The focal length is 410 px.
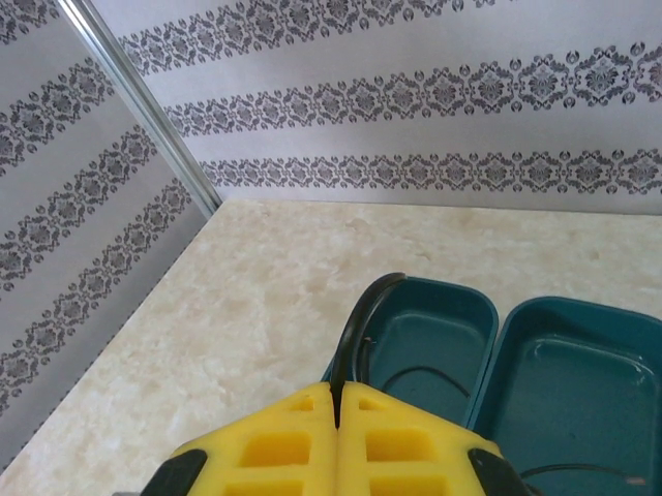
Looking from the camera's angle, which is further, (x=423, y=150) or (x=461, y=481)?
(x=423, y=150)

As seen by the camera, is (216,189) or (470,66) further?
(216,189)

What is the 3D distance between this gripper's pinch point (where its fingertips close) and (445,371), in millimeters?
435

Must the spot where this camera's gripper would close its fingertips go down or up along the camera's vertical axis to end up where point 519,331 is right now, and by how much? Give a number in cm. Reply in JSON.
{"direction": "down", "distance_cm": 5.4}

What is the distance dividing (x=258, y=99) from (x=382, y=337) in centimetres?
44.6

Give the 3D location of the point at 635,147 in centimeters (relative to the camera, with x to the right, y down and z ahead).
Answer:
(37.6, -13.0, 49.7)

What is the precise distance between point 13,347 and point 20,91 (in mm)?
408

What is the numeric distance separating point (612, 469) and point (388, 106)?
1.663ft

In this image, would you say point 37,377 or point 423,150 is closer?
point 423,150

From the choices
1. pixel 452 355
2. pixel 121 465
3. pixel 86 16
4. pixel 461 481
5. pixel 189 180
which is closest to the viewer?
pixel 461 481

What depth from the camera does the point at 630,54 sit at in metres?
0.431

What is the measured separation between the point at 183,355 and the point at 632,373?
602mm

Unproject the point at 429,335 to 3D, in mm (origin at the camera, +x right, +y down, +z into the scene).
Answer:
(129, 108, 532)

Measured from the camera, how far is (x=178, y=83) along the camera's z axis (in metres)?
0.737

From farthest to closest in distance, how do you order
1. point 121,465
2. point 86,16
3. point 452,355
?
point 86,16
point 121,465
point 452,355

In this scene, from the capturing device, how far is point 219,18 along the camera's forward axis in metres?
0.603

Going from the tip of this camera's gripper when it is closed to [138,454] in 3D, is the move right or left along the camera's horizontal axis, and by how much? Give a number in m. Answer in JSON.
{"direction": "left", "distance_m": 0.267}

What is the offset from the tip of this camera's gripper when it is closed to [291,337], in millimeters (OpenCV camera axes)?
(-60, 92, 515)

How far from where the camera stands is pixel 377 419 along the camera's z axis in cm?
7.3

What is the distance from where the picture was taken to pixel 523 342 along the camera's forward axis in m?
0.472

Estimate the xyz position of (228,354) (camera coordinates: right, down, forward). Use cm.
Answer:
(-15.9, 15.8, 62.5)

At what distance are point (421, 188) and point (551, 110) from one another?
0.759ft

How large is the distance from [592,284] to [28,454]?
2.777 feet

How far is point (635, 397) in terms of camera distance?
0.408 meters

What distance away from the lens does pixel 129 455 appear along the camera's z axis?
559mm

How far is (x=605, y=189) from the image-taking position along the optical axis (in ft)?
1.810

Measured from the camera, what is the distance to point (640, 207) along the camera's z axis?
1.800 feet
